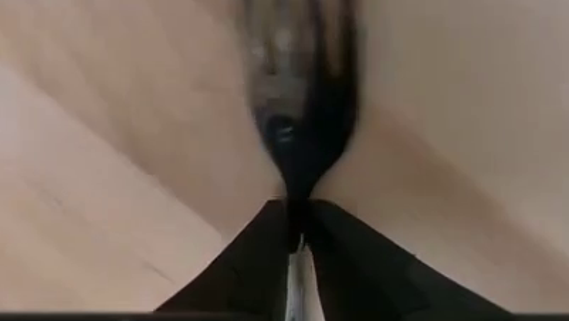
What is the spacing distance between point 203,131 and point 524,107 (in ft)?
0.19

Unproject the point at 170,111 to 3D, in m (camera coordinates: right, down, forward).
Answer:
(-0.023, -0.010, 0.092)

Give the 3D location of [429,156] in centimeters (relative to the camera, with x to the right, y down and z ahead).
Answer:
(2.5, -0.1, 8.3)

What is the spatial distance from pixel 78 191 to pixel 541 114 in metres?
0.10

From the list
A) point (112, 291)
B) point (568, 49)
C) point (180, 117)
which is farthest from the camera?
point (112, 291)

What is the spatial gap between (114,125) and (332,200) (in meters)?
0.05

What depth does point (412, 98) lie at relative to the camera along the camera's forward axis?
8.0 centimetres

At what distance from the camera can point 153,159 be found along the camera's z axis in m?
0.10

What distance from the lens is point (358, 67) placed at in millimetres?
77

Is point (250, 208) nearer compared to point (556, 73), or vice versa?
point (556, 73)

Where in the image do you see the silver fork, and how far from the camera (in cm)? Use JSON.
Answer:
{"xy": [295, 66], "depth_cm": 8.0}

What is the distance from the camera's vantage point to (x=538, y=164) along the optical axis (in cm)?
7.9

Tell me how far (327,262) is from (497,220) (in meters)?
0.03

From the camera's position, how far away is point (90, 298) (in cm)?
12.1

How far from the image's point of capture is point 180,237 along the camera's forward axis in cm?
10.5

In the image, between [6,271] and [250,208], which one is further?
[6,271]

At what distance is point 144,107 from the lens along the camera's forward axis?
9.4 cm

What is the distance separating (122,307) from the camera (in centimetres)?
11.9
